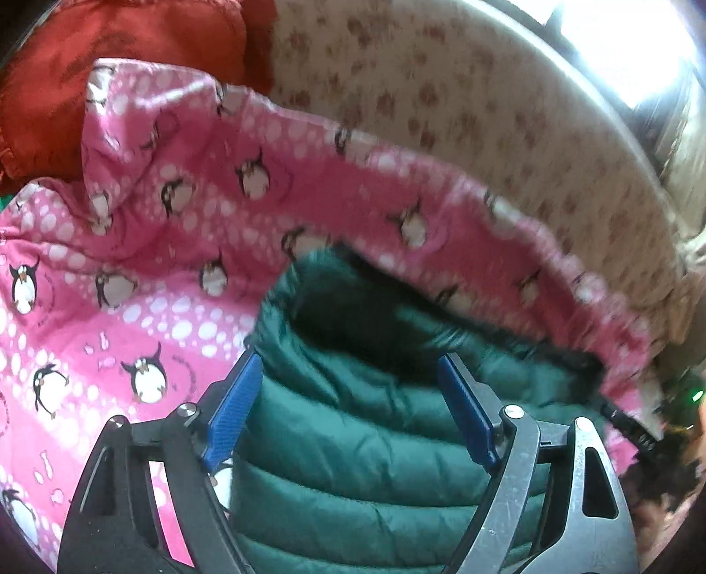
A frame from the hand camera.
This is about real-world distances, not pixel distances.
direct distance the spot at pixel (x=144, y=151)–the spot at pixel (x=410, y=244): 11.9in.
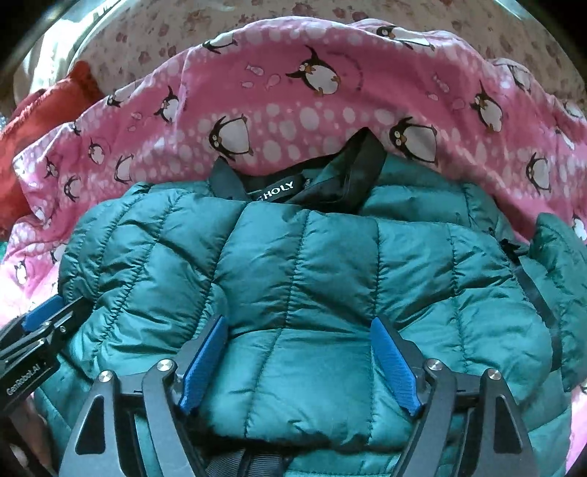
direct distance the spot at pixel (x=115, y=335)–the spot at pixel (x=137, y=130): 10.9in.
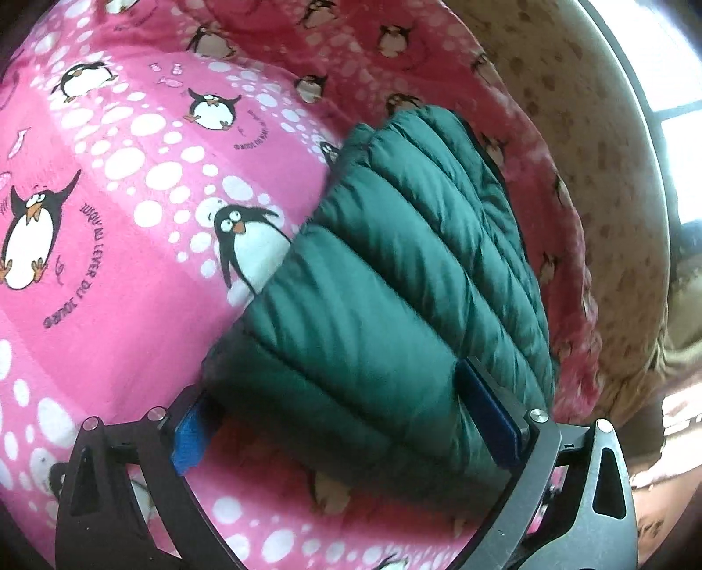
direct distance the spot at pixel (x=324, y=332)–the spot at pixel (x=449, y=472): 3.3in.
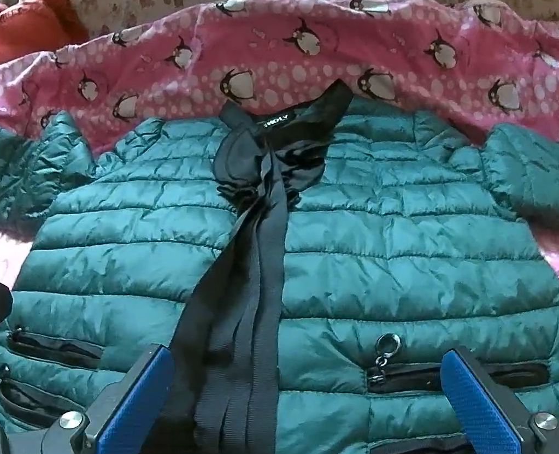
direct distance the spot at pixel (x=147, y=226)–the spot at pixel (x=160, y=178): 3.4in.
